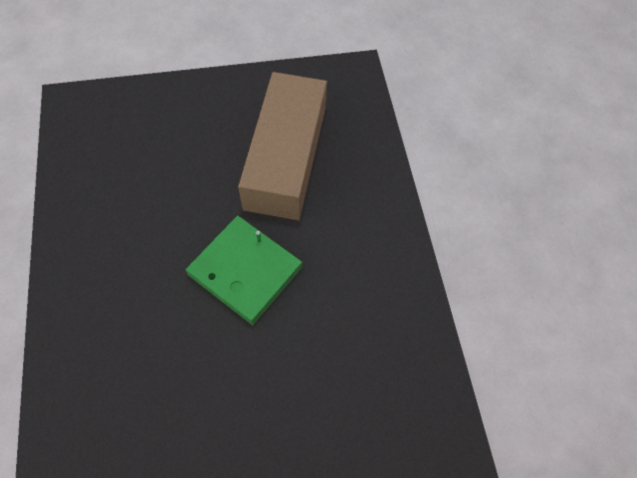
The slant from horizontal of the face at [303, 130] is 0°.
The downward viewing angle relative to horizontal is 64°.
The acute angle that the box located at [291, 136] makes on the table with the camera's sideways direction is 79°.
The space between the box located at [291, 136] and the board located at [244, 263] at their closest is 1.5 centimeters.
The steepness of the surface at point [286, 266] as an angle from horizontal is 0°.
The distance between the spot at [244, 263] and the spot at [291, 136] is 14.9 centimeters.
